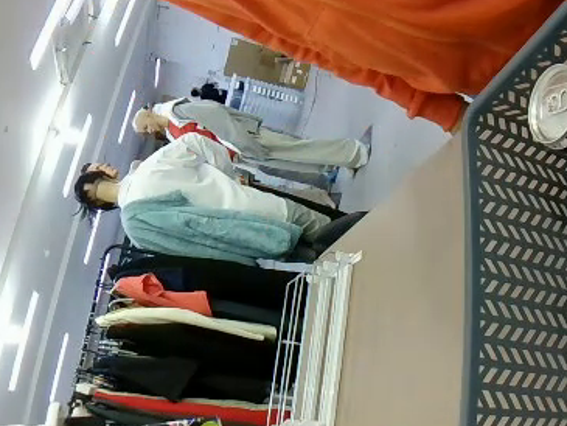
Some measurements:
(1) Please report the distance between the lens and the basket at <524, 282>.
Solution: Around 44.8cm.
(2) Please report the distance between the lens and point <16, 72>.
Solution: Around 325.5cm.
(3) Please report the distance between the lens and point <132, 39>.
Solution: Around 511.6cm.
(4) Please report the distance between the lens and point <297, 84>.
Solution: Around 536.4cm.
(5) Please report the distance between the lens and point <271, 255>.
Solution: Around 206.4cm.
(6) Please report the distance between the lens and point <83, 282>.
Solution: Around 491.6cm.
